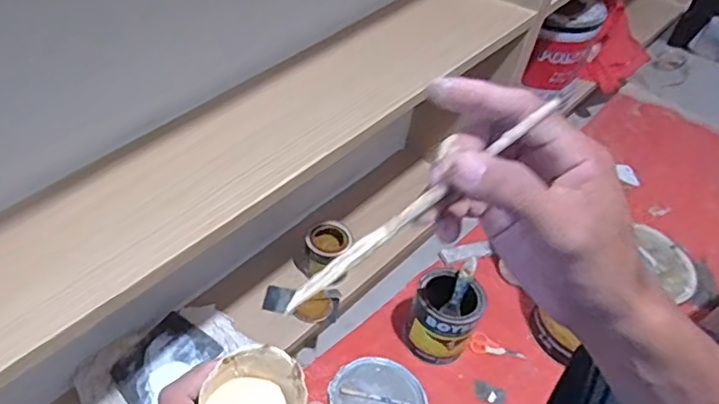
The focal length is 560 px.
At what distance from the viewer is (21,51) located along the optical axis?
2.028ft

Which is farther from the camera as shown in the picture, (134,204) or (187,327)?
(187,327)

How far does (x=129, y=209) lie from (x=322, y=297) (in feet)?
1.210

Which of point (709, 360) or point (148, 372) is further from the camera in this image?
point (148, 372)

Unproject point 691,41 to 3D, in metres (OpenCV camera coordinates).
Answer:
(0.940, -0.459, 1.842)

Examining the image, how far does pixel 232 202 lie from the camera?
55.6 cm

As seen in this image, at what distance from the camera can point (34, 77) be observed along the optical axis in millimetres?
638

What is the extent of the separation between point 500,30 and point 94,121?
0.562m

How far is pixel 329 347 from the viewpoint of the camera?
3.027 ft

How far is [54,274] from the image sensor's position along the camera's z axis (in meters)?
0.492

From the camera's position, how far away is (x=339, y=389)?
0.877 m

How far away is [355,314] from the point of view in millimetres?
1016

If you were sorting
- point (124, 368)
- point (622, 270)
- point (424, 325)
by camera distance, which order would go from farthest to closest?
point (424, 325), point (124, 368), point (622, 270)

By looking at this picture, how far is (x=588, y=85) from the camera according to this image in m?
1.373

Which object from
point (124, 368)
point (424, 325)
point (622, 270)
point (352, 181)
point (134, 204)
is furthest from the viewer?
point (352, 181)

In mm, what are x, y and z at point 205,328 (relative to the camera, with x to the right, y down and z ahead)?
(-226, 185, 778)

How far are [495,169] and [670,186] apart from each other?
1.221 m

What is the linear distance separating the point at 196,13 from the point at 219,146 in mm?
192

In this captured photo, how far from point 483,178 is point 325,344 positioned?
717 mm

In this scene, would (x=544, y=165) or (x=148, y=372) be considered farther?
(x=148, y=372)

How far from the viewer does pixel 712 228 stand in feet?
4.282

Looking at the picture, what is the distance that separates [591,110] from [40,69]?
1.324 meters

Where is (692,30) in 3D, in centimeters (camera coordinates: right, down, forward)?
(93.5, -48.9, 183.2)
